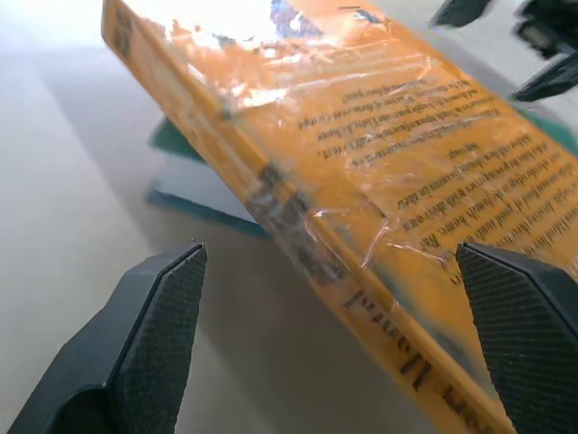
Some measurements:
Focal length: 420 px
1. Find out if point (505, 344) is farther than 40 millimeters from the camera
yes
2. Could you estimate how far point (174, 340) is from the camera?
77 millimeters
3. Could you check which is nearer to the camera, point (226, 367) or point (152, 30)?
point (226, 367)
